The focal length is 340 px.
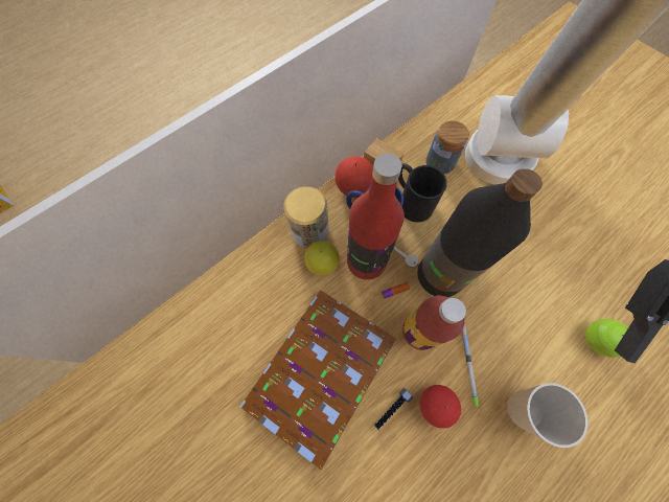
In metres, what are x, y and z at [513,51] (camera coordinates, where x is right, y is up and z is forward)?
(0.451, 0.501, 0.842)

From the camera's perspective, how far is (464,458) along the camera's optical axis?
0.52 metres

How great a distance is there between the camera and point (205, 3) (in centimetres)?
223.7

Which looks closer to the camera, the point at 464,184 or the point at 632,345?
the point at 632,345

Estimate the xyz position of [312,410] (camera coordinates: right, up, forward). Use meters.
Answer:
(-0.036, -0.253, 0.531)

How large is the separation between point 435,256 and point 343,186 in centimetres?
23.2

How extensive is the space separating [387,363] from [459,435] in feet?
0.50

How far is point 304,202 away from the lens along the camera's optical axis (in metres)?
0.56

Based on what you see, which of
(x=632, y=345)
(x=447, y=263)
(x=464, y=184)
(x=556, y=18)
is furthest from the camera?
(x=556, y=18)

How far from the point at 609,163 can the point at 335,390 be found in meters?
0.74

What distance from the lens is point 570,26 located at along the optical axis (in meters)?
0.43

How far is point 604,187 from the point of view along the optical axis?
0.69m

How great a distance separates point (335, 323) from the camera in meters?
0.58

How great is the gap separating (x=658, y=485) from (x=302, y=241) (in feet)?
2.19

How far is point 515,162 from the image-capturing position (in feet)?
2.21

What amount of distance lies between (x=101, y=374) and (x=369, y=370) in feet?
1.49

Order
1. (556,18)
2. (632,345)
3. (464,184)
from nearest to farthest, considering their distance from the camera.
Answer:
(632,345)
(464,184)
(556,18)

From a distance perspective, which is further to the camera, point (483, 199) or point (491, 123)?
point (491, 123)

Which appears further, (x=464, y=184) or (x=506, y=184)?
(x=464, y=184)

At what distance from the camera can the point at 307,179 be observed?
42.09 inches

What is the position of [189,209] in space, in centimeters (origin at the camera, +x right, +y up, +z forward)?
(-34.4, 9.8, 79.6)

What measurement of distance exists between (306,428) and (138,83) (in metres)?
2.23

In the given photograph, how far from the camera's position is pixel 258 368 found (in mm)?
571
